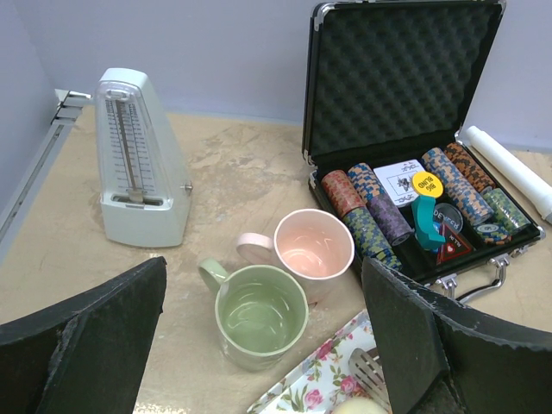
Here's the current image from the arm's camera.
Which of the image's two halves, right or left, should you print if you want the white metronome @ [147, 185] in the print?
left
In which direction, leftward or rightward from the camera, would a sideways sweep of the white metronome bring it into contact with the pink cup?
rightward
